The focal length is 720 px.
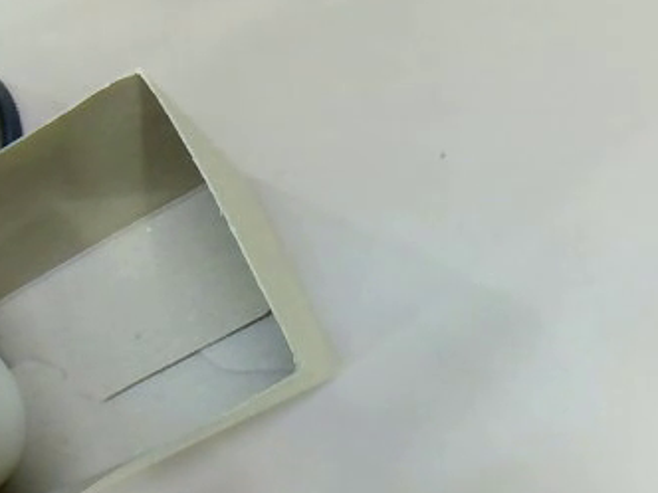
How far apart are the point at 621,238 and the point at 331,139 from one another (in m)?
0.107

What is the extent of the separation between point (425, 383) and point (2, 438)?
5.86 inches

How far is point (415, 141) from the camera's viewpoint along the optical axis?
25.2 centimetres

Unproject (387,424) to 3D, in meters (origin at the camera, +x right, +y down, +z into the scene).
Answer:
(0.020, 0.059, 0.234)

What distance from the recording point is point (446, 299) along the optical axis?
0.239 m

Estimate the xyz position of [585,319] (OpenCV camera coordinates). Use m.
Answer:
(0.087, 0.023, 0.232)

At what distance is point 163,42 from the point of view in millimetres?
273

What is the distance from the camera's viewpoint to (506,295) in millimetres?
237

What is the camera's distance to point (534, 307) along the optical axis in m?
0.235

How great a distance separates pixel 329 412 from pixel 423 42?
0.454ft

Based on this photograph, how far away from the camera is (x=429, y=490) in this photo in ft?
0.745

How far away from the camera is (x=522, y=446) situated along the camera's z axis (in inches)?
8.90

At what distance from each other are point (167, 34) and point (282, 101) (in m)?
0.058

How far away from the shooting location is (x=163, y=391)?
0.245 metres

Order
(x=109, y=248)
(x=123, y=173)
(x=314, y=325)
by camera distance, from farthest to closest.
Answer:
(x=109, y=248) > (x=314, y=325) > (x=123, y=173)

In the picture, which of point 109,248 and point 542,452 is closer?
point 542,452

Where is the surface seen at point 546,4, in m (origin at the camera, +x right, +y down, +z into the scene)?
(0.082, -0.094, 0.256)

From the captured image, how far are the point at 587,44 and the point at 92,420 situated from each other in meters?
0.230

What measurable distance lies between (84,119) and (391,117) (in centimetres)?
11.9

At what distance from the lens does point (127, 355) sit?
0.250 metres

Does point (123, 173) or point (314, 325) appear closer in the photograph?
point (123, 173)

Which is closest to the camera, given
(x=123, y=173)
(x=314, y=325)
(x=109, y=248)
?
(x=123, y=173)

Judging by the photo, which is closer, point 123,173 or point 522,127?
point 123,173
